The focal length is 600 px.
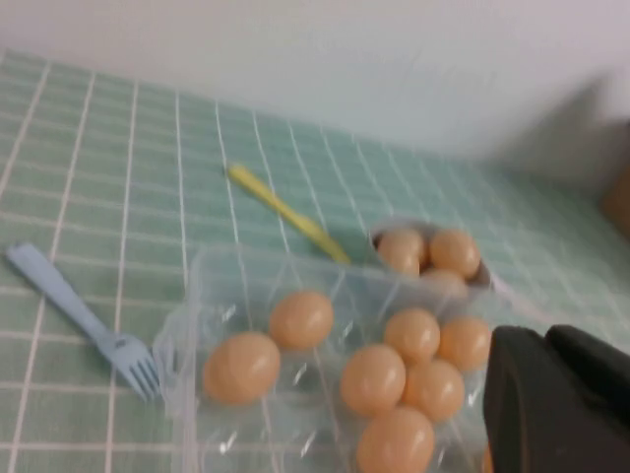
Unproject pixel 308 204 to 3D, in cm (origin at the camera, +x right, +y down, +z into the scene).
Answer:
(-0.8, -3.6, 57.5)

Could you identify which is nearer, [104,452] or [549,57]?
[104,452]

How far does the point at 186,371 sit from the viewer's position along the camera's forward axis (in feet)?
1.024

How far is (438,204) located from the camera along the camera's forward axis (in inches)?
26.07

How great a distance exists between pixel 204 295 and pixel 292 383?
0.092 meters

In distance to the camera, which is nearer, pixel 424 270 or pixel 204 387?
pixel 204 387

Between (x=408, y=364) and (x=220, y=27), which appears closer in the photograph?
(x=408, y=364)

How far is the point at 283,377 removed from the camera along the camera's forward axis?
39.1 centimetres

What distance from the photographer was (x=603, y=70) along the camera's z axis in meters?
0.744

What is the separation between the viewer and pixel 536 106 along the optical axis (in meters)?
0.758

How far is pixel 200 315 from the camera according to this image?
411 millimetres

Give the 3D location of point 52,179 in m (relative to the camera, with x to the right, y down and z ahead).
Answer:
(-0.212, -0.050, 0.484)

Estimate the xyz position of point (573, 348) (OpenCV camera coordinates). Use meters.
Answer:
(0.043, 0.018, 0.102)

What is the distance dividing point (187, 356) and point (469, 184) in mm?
501

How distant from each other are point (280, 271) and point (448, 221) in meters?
0.259

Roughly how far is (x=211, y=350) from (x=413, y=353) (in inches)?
5.41

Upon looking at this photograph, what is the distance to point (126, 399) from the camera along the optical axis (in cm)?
34.8

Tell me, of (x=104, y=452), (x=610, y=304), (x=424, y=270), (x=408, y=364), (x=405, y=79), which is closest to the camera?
(x=104, y=452)

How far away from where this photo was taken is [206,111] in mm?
663

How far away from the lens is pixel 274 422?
361mm

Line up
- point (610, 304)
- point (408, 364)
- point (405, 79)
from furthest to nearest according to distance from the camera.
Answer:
point (405, 79) > point (610, 304) > point (408, 364)

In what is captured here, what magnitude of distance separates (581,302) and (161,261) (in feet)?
1.313

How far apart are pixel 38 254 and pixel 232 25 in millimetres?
343
